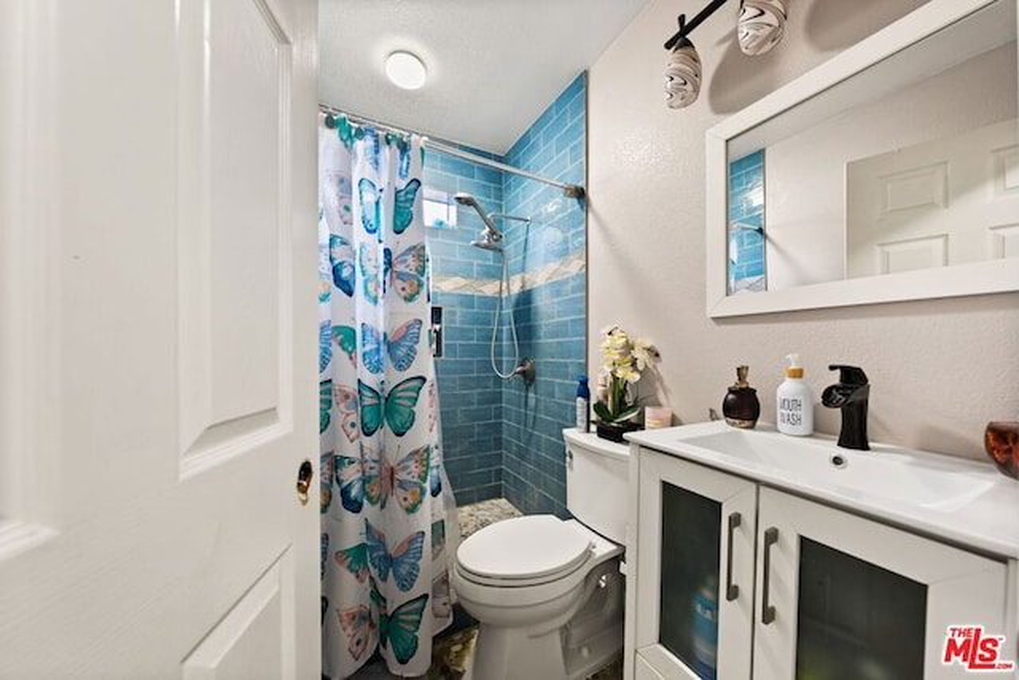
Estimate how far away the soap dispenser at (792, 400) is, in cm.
90.6
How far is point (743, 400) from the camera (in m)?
1.005
